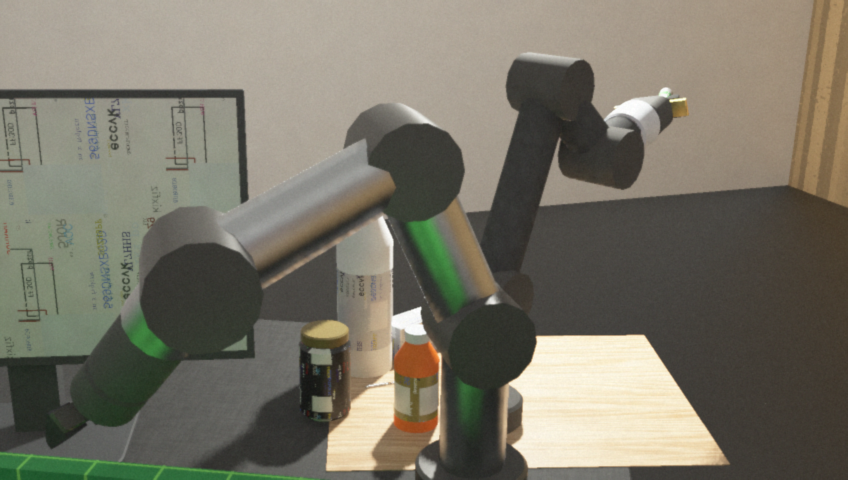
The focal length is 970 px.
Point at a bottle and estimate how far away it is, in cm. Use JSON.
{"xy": [416, 383], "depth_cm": 117.5}
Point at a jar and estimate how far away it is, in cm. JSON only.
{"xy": [325, 370], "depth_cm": 119.1}
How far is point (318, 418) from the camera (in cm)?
121.2
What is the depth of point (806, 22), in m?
4.730
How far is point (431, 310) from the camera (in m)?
0.999
